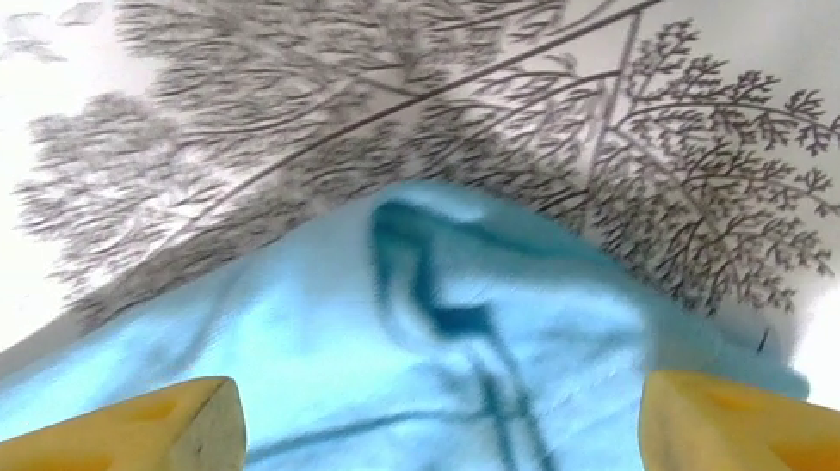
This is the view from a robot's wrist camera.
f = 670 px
What's the approach-axis offset to the rumpled blue cloth @ (446, 391) from the fingertips, in millimetres?
Answer: 15
How far left or right of the fingertips is the rumpled blue cloth @ (446, 391), in millimetres? Positive means left.
Answer: -1
